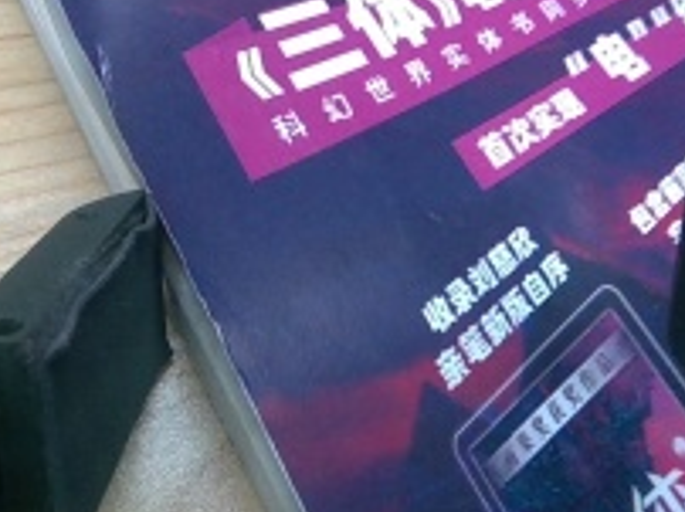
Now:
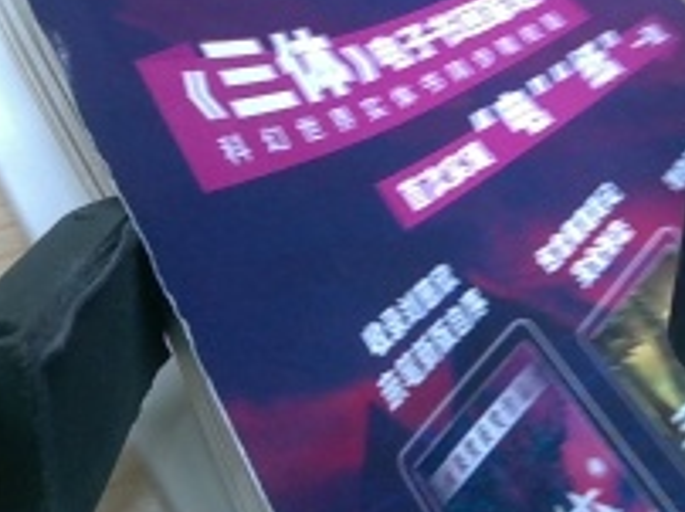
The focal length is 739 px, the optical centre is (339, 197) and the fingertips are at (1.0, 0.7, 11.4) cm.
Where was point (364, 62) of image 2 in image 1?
[448, 4]
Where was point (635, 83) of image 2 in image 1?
out of view
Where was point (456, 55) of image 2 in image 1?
out of view
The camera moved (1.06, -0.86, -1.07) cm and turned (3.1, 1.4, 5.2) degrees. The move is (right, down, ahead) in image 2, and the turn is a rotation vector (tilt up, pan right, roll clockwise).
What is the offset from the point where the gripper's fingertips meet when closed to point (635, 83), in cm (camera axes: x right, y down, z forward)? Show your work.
Match in image 1: out of view, so can't triangulate
Depth ≈ 17.8 cm
Right of the camera = (x − centre x) × depth / focal length = (635 − 339) × 17.8 / 739 = 7.1 cm
Down from the camera = (y − centre y) × depth / focal length = (83 − 197) × 17.8 / 739 = -2.7 cm
Offset = (right, down, depth) − fingertips = (7.1, -2.7, 17.8) − (1.0, 0.7, 11.4) = (6.1, -3.4, 6.4) cm
If I closed now, would that point be between the fingertips? no
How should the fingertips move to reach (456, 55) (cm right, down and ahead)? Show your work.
Match in image 1: out of view, so can't triangulate
Depth ≈ 16.6 cm
Right of the camera = (x − centre x) × depth / focal length = (456 − 339) × 16.6 / 739 = 2.6 cm
Down from the camera = (y − centre y) × depth / focal length = (55 − 197) × 16.6 / 739 = -3.2 cm
Offset = (right, down, depth) − fingertips = (2.6, -3.2, 16.6) − (1.0, 0.7, 11.4) = (1.6, -3.9, 5.2) cm
If I closed now, would that point be between the fingertips? no
